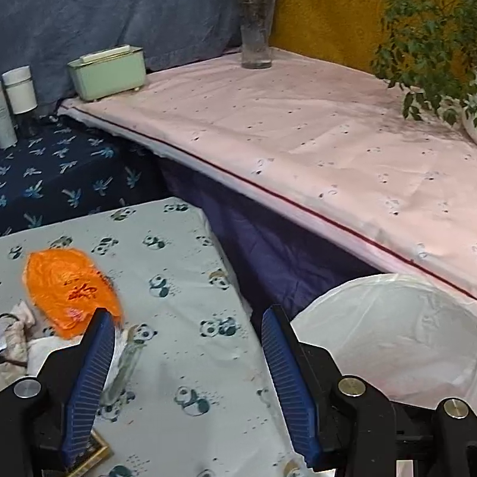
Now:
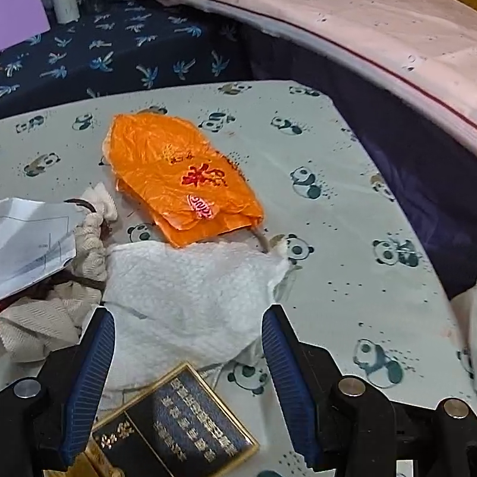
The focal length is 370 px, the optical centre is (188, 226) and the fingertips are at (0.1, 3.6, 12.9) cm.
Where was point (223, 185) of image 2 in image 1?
[93, 298]
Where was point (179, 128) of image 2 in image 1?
[73, 257]
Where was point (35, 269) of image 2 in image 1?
out of view
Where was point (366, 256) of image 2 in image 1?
[194, 332]
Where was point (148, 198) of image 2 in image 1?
[46, 311]
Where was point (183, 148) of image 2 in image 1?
[75, 272]
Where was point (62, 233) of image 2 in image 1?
out of view
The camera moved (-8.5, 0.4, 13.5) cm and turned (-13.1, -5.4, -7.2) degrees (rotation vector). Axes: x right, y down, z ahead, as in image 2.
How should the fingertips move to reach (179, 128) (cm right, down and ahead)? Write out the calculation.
Match in image 1: (73, 257)
Lens distortion: too large to triangulate
Estimated depth ≈ 29.1 cm
Right of the camera ≈ -0.7 cm
Down from the camera ≈ -7.9 cm
Offset = (right, down, depth) - fingertips = (-0.7, -7.9, 29.1) - (0.1, 3.6, 12.9) = (-0.8, -11.5, 16.2) cm
Between the fingers? no
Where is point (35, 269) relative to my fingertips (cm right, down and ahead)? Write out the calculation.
Match in image 1: out of view, so can't triangulate
Estimated depth ≈ 18.2 cm
Right of the camera ≈ -8.1 cm
Down from the camera ≈ 2.3 cm
Offset = (right, down, depth) - fingertips = (-8.1, 2.3, 18.2) - (0.1, 3.6, 12.9) = (-8.2, -1.3, 5.3) cm
Between the fingers? no
